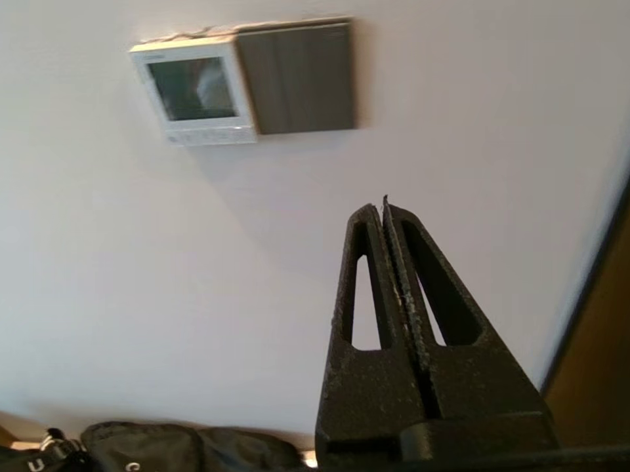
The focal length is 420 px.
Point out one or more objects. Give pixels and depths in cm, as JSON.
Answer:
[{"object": "panel", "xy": [195, 89], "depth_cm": 37.9}]

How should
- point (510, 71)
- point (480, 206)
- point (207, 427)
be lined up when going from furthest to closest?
point (207, 427)
point (480, 206)
point (510, 71)

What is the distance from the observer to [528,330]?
0.556 m

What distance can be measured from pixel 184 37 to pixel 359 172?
7.90 inches

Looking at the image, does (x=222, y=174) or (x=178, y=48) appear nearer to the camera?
(x=178, y=48)

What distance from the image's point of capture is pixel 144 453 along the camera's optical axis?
79.2cm

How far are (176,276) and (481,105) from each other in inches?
16.63

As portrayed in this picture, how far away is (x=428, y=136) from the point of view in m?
0.398

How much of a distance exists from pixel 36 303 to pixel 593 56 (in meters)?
0.762

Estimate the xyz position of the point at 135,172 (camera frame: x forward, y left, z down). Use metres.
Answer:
(0.466, 0.195, -0.069)

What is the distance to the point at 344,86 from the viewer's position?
37.0 cm

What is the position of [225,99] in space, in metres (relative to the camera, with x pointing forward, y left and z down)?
(0.382, 0.080, -0.122)

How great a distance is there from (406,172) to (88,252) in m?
0.421

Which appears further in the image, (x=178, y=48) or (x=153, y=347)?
(x=153, y=347)

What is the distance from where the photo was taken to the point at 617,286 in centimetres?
49.4

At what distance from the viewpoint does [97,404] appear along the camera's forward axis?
84.7 centimetres

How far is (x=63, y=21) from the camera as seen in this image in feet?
1.213

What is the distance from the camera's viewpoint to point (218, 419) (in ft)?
2.708
